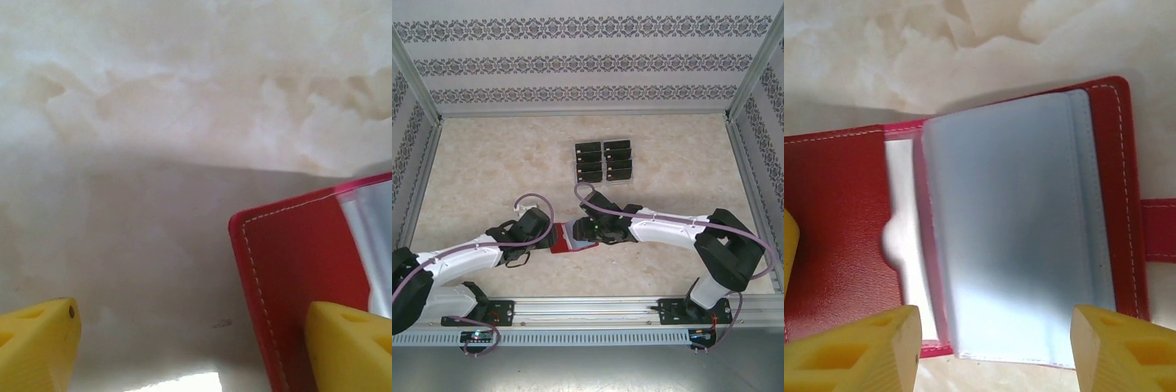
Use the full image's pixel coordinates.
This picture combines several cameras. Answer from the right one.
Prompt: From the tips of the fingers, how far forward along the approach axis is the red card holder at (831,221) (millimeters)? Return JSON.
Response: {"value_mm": 53}

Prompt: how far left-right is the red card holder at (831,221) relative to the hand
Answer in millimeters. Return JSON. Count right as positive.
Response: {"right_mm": -71}

